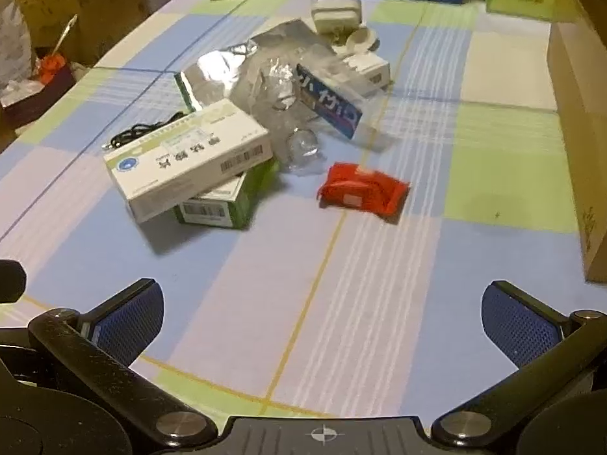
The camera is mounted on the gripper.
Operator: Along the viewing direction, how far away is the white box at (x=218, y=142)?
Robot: 14.2 inches
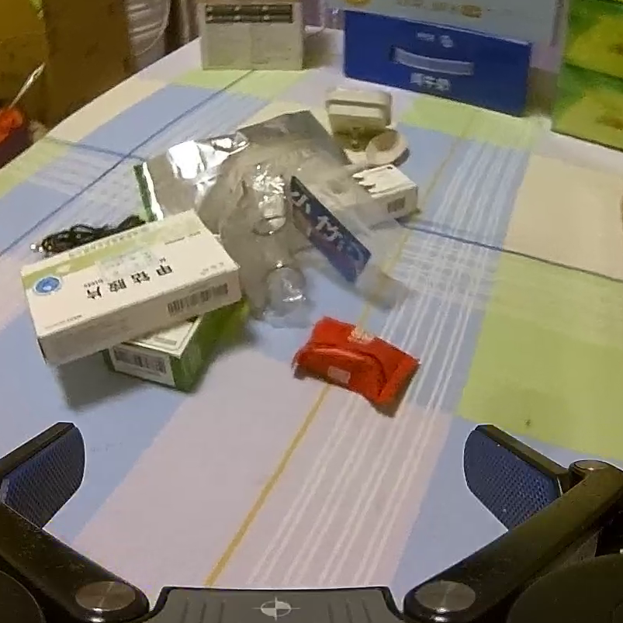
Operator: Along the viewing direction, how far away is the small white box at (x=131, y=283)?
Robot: 12.3 inches
